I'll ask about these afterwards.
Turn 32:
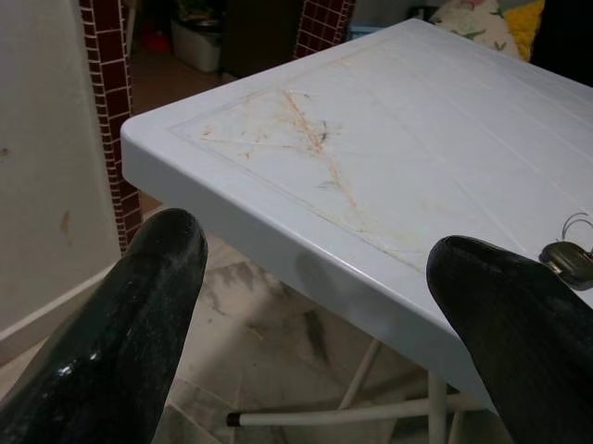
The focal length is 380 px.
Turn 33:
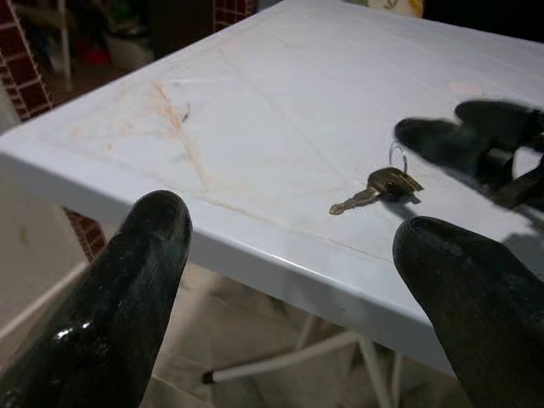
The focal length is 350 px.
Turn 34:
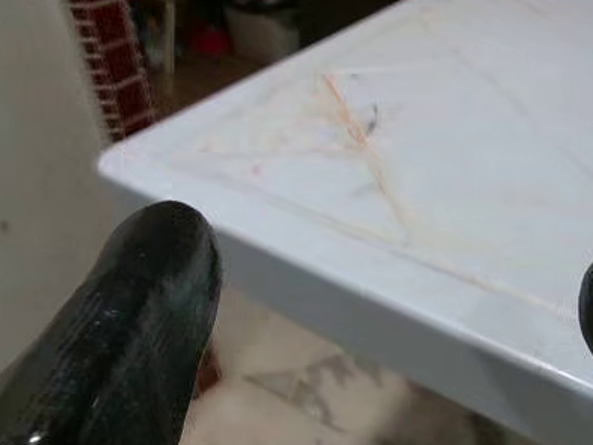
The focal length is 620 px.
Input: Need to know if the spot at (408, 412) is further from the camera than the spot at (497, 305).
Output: Yes
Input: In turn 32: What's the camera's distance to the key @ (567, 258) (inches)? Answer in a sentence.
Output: The z-distance from the camera to the key @ (567, 258) is 9.9 inches.
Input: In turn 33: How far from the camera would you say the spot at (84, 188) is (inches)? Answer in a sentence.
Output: The photo places the spot at (84, 188) at a depth of 10.2 inches.
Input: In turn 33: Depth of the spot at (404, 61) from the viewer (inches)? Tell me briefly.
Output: The spot at (404, 61) sits 20.9 inches from the camera.
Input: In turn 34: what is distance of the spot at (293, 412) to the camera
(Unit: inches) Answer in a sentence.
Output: The estimated depth of the spot at (293, 412) from the camera is 40.2 inches.
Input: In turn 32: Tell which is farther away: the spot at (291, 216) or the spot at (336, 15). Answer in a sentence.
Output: Of the spot at (291, 216) and the spot at (336, 15), the one with the larger depth is the spot at (336, 15).
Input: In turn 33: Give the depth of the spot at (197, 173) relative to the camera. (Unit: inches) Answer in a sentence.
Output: The range from the camera to the spot at (197, 173) is 10.9 inches.
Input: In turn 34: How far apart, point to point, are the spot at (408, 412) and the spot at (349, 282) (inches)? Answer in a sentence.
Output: The vector from the spot at (408, 412) to the spot at (349, 282) has a length of 31.5 inches.
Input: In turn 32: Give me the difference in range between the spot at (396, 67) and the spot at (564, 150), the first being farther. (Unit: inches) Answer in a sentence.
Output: The distance from the camera to the spot at (396, 67) exceeds that to the spot at (564, 150) by 3.5 inches.
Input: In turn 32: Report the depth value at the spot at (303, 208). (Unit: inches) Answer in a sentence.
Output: Along the camera's viewing axis, the spot at (303, 208) is 9.8 inches out.
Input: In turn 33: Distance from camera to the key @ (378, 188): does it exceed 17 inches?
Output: No
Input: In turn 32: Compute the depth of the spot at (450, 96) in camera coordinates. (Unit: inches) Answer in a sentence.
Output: The distance from the camera to the spot at (450, 96) is 19.4 inches.
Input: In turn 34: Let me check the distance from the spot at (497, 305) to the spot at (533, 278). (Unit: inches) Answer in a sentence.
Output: The spot at (497, 305) and the spot at (533, 278) sit about 1.0 inches from each other.
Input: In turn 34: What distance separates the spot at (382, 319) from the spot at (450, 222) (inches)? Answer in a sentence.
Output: The direct distance between the spot at (382, 319) and the spot at (450, 222) works out to 2.6 inches.
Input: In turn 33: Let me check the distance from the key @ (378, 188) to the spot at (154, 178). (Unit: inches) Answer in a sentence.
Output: The distance separating the key @ (378, 188) and the spot at (154, 178) is roughly 6.9 inches.
